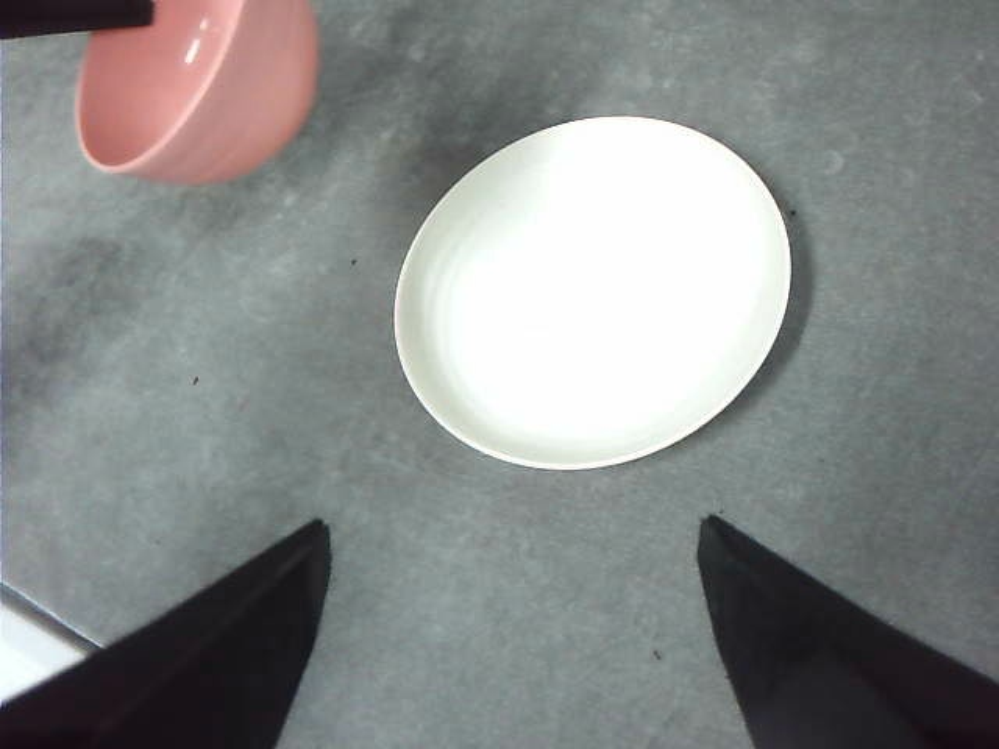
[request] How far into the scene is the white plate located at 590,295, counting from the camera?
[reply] 37.2cm
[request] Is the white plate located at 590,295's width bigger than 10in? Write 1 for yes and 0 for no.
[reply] 0
